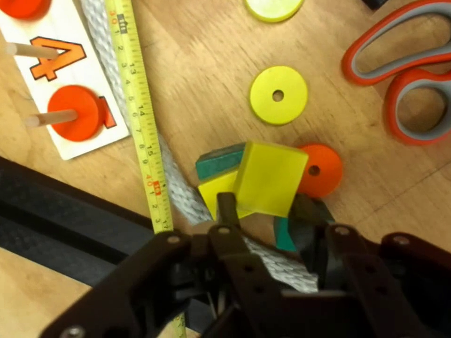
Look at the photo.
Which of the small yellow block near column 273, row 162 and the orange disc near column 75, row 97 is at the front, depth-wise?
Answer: the small yellow block
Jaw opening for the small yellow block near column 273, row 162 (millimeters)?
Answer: around 29 mm
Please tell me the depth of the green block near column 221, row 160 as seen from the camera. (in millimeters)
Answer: around 212 mm
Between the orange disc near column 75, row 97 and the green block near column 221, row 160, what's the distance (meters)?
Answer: around 0.103 m
